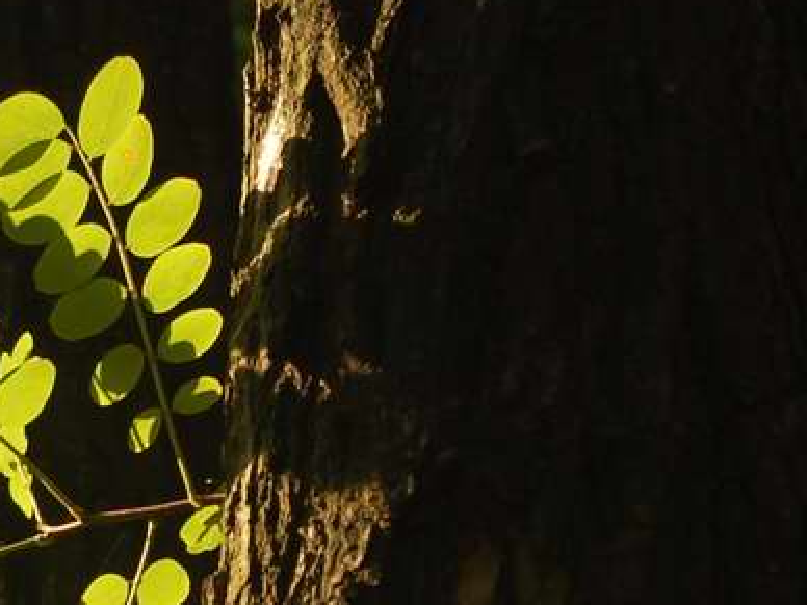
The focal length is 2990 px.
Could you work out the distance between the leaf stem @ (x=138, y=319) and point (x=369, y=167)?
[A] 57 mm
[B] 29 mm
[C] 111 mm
C
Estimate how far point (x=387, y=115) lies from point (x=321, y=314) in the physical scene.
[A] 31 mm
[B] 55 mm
B
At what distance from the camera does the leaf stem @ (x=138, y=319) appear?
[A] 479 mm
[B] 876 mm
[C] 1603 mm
B
